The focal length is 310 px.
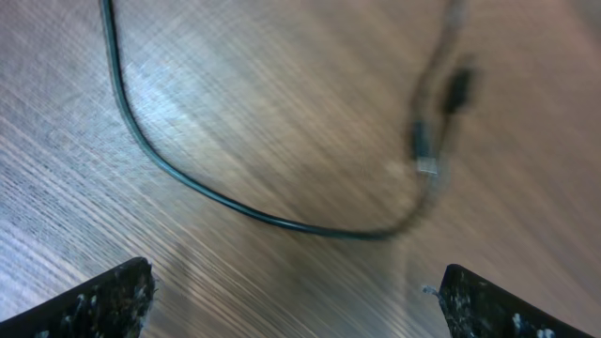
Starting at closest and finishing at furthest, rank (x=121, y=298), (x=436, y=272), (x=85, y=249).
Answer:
(x=121, y=298)
(x=85, y=249)
(x=436, y=272)

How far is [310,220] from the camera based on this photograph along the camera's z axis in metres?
0.14

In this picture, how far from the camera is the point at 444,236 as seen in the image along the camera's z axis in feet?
0.51

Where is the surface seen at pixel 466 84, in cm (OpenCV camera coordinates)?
(8.8, -4.5, 16.1)

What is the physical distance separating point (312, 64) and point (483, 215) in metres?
0.12

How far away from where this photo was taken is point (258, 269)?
0.445 ft

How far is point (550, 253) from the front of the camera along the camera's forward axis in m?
0.17

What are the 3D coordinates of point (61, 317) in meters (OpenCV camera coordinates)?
(-0.048, 0.030, 0.061)

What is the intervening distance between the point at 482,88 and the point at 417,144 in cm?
5.0

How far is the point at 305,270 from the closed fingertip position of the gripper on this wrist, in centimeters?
4.7

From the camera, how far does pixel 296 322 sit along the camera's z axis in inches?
5.46

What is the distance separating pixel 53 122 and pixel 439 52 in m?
0.18

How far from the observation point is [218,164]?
134 mm

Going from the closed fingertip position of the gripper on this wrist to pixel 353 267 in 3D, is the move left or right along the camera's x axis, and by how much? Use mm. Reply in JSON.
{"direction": "right", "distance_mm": 26}

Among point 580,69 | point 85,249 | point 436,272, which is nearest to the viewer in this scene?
point 85,249

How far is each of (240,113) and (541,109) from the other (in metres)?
0.17

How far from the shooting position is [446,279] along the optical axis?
95 millimetres

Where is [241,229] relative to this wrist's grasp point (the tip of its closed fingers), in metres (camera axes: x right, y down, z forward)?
(-0.025, -0.007, 0.040)

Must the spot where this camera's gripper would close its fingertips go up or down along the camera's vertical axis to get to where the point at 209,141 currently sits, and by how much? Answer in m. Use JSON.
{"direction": "up", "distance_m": 0.046}

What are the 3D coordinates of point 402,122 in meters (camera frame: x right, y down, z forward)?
(0.051, -0.024, 0.152)

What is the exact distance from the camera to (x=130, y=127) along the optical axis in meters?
0.13

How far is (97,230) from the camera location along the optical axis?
0.12m

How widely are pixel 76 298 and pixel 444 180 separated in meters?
0.15

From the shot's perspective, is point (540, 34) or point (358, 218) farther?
point (540, 34)

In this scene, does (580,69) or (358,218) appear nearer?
(358,218)

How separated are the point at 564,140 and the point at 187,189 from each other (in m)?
0.21

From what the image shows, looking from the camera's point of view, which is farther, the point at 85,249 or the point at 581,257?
the point at 581,257
